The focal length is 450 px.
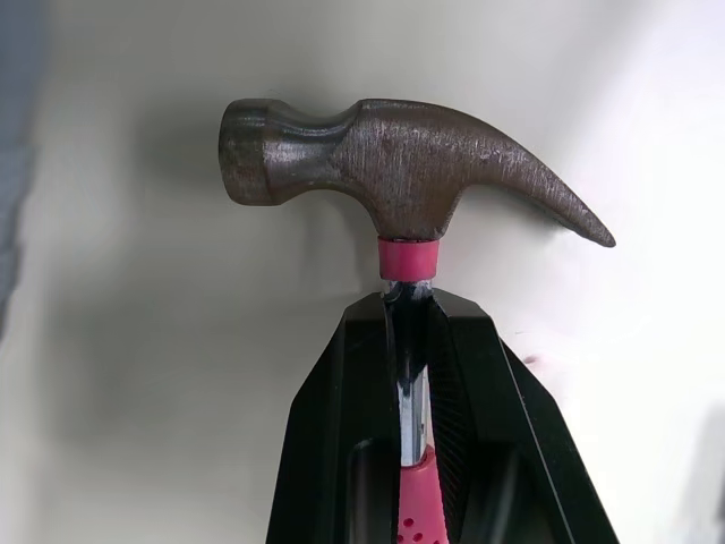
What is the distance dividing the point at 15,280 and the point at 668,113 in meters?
0.140

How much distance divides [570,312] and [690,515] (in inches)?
2.88

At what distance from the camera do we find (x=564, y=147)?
0.293 ft

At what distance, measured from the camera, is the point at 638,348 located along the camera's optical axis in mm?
101

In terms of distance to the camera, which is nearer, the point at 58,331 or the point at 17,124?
the point at 17,124

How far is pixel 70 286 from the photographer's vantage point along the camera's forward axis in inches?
3.96

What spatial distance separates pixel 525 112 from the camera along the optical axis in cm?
8.8

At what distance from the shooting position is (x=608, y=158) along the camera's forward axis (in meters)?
0.090

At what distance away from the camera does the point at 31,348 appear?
10.3 cm

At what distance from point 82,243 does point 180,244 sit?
22 millimetres

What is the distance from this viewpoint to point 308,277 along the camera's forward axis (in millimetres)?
100

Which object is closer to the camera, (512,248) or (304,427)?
(304,427)

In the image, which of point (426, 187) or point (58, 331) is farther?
point (58, 331)

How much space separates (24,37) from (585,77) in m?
0.103

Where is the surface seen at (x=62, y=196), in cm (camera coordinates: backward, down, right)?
(-9.3, -1.6, -6.4)

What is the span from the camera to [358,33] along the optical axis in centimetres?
8.6

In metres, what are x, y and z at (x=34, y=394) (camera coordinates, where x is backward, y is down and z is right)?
(-0.109, 0.031, -0.082)

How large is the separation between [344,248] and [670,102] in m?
0.071

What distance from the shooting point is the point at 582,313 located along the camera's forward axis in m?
0.099

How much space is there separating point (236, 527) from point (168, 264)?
0.207ft

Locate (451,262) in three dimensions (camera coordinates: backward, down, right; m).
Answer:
(-0.097, -0.002, 0.019)
